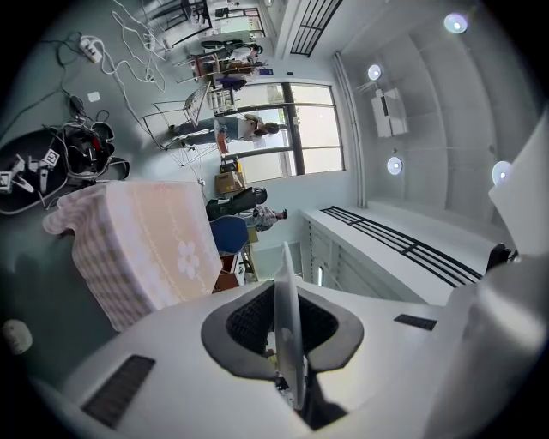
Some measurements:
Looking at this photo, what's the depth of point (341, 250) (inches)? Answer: Roughly 104.8 in from the viewpoint.
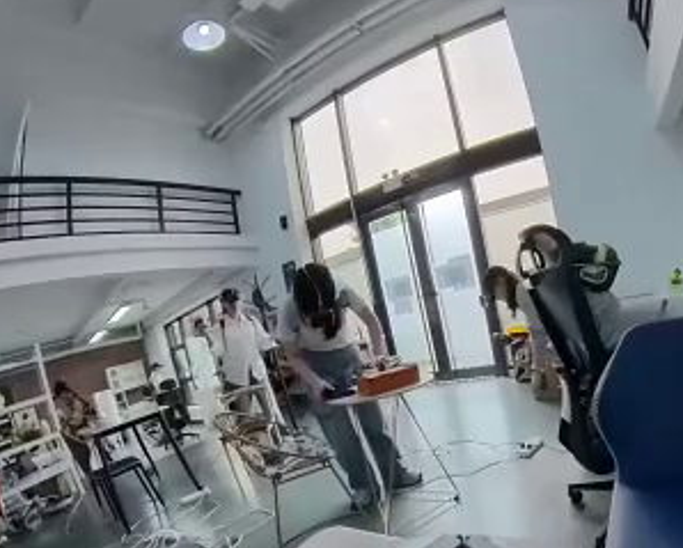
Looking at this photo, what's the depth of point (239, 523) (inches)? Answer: Roughly 69.9 in from the viewpoint.
